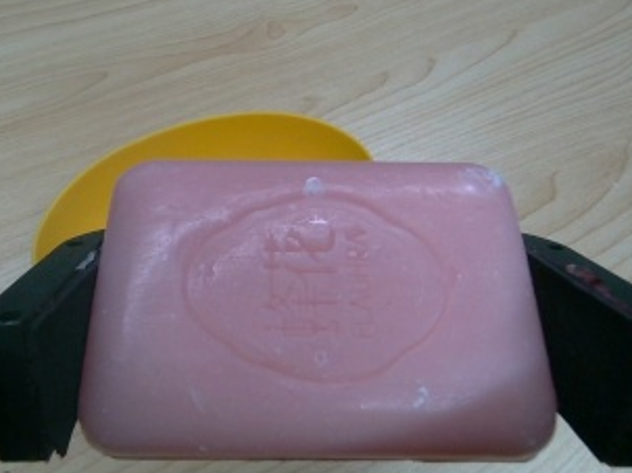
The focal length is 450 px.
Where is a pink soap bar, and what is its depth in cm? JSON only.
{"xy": [313, 330], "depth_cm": 7.3}
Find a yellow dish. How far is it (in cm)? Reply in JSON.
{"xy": [253, 136], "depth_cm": 18.7}
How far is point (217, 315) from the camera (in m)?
0.074
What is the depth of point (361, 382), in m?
0.070
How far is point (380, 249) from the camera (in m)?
0.078
